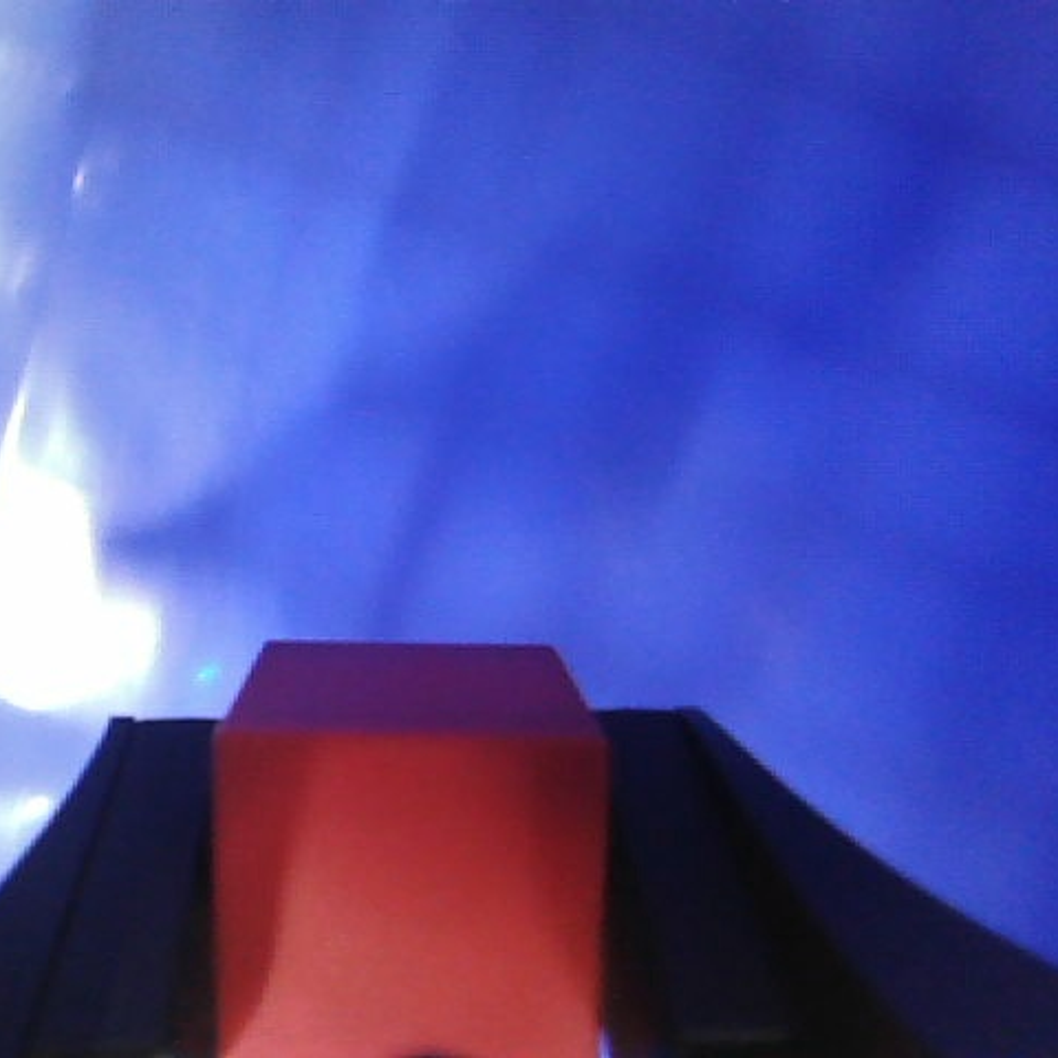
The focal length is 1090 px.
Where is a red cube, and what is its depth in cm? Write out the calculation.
Pixel: (413, 884)
Endpoints: (214, 849), (607, 849)
Span in the image = 607 - 214 = 393 px
Actual span: about 3.3 cm
Depth = focal length * actual span / span in the image = 1090 * 3.3 / 393 = 9.2 cm
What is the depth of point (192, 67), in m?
0.16
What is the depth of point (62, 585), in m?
0.17
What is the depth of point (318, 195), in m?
0.17
